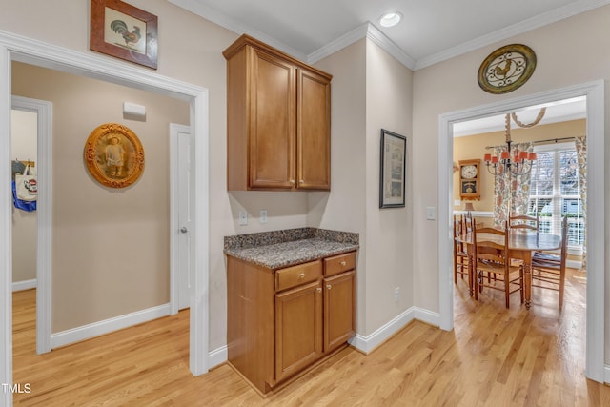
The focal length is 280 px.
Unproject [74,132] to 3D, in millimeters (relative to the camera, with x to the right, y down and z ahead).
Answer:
(-2116, -657, 2545)

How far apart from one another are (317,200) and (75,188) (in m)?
2.27

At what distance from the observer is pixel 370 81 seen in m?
2.44

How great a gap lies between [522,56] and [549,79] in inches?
11.8

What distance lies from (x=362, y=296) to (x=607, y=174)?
79.1 inches

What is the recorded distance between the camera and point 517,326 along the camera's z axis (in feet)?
9.35

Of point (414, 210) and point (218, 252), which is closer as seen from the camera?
point (218, 252)

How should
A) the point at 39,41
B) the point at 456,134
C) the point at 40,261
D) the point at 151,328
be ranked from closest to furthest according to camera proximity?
the point at 39,41, the point at 40,261, the point at 151,328, the point at 456,134

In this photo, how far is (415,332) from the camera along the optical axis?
279 centimetres

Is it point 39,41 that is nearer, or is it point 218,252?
point 39,41

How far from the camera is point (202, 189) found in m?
2.11

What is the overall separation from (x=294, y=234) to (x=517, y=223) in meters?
5.17

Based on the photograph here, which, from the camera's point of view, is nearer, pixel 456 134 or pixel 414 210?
pixel 414 210

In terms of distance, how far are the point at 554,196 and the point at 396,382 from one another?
17.4 feet

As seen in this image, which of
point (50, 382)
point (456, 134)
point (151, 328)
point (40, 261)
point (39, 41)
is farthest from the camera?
point (456, 134)

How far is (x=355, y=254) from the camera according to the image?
2469 millimetres

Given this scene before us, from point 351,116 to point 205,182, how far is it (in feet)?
4.61

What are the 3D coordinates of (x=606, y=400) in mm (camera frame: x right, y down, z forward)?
(1981, 1295, 1817)

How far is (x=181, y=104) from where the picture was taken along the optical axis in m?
3.20

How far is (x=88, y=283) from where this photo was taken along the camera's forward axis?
2.61 meters

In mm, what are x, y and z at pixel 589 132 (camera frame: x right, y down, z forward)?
(2110, -523, 2053)

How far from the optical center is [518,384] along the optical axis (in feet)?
6.52

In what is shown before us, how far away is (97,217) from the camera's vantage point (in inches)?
105
